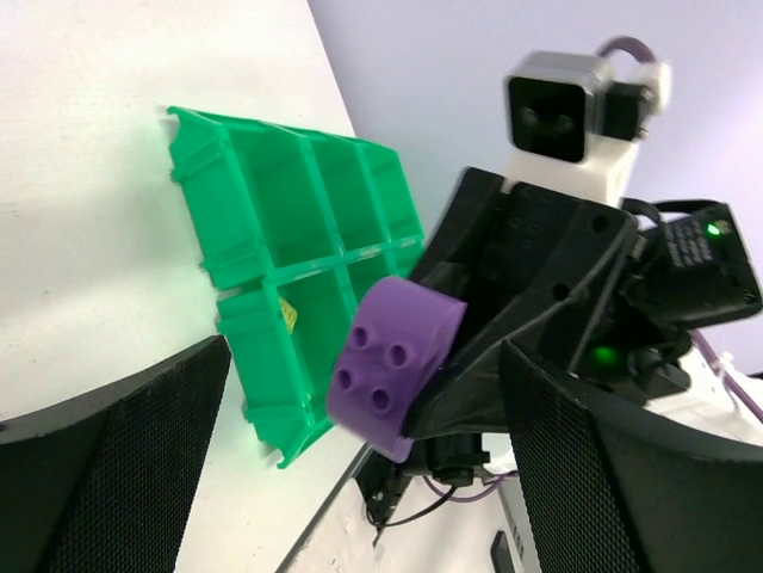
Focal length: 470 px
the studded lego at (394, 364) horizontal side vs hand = Right
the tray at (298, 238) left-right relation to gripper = Left
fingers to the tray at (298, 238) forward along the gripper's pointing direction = 0.285 meters
